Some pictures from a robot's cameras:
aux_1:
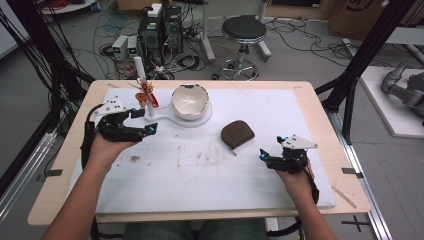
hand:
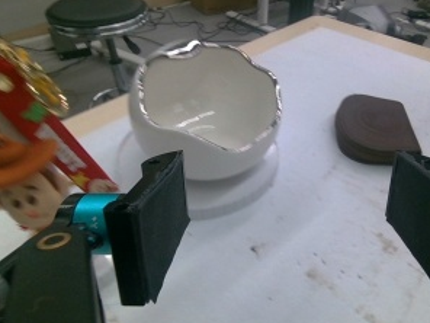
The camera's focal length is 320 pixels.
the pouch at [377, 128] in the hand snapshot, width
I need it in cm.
Probably around 8.4 cm.
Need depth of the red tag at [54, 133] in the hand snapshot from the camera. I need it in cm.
Its depth is about 16.8 cm.
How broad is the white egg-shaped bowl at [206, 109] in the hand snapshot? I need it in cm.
About 12.0 cm, judging by the image.
